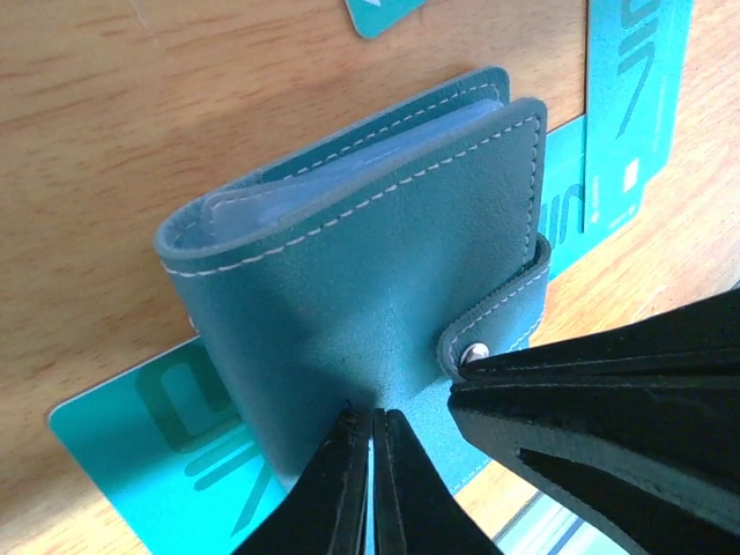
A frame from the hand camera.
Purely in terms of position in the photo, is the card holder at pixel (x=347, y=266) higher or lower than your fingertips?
higher
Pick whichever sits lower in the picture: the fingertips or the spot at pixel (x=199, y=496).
the spot at pixel (x=199, y=496)
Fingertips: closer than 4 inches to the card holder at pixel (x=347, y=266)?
yes
